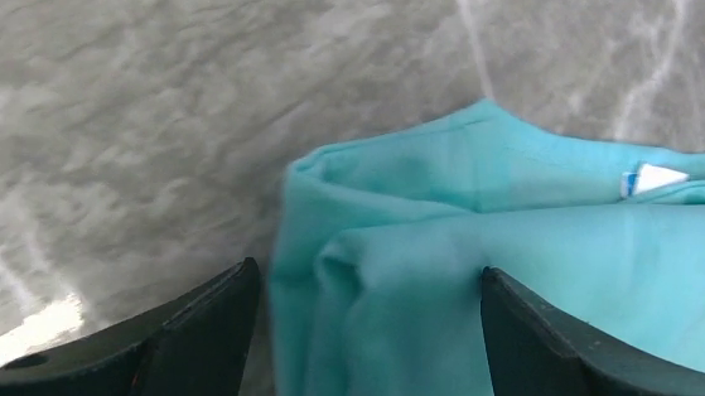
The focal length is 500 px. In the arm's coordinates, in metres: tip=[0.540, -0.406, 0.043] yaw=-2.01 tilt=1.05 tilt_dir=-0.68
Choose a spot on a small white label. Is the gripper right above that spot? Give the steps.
Small white label: at (650, 177)
Spot straight below the gripper: (368, 276)
Error right in the picture ≈ 0.131 m
Error up in the picture ≈ 0.043 m
Picture right, in the arm's axes = (cos(yaw), sin(yaw)) = (cos(-2.01), sin(-2.01)) = (-0.425, -0.905)
Picture up, in the arm's axes = (-sin(yaw), cos(yaw)) = (0.905, -0.425)
Move = error right * picture right + error up * picture up = 0.131 * (-0.425, -0.905) + 0.043 * (0.905, -0.425) = (-0.017, -0.137) m
Goal = tip + move = (0.540, -0.406) + (-0.017, -0.137) = (0.523, -0.543) m
Distance to move = sqrt((-0.017)^2 + (-0.137)^2) = 0.138 m
Lined up (within 0.02 m)? 0.138 >= 0.02, so no
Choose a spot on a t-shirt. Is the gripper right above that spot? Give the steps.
T-shirt: at (401, 290)
Spot straight below the gripper: (368, 276)
Error right in the picture ≈ 0.008 m
Error up in the picture ≈ -0.004 m
Picture right, in the arm's axes = (cos(yaw), sin(yaw)) = (cos(-2.01), sin(-2.01)) = (-0.425, -0.905)
Picture up, in the arm's axes = (-sin(yaw), cos(yaw)) = (0.905, -0.425)
Move = error right * picture right + error up * picture up = 0.008 * (-0.425, -0.905) + (-0.004) * (0.905, -0.425) = (-0.007, -0.006) m
Goal = tip + move = (0.540, -0.406) + (-0.007, -0.006) = (0.533, -0.412) m
Distance to move = sqrt((-0.007)^2 + (-0.006)^2) = 0.009 m
Lined up (within 0.02 m)? 0.009 < 0.02, so yes
